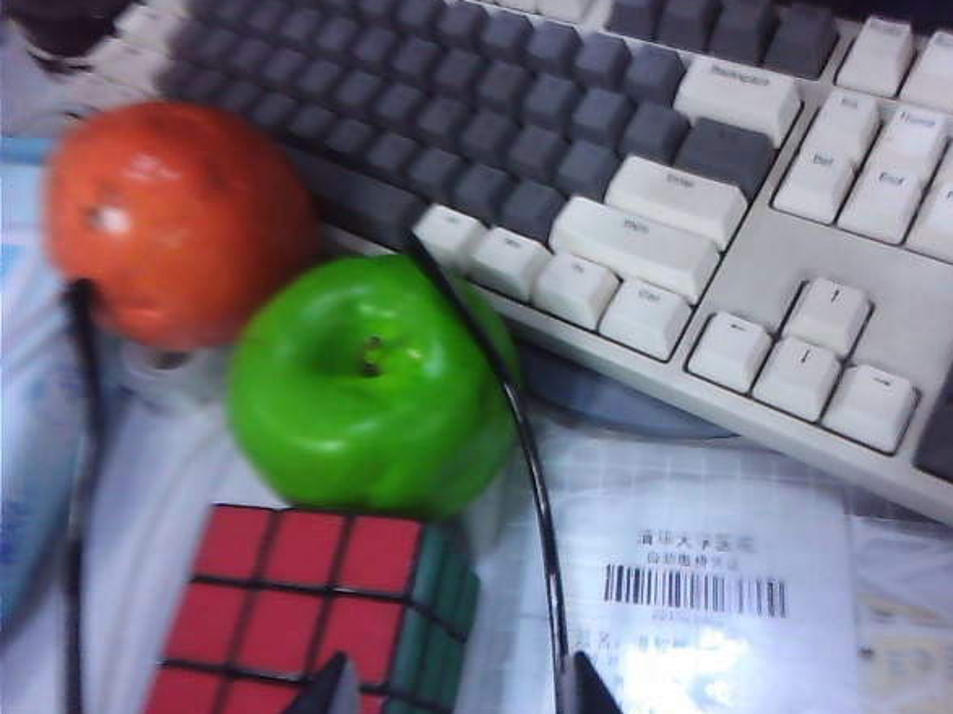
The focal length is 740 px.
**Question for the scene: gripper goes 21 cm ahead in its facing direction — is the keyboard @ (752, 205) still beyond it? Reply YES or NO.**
NO

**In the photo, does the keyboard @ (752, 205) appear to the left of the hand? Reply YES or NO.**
NO

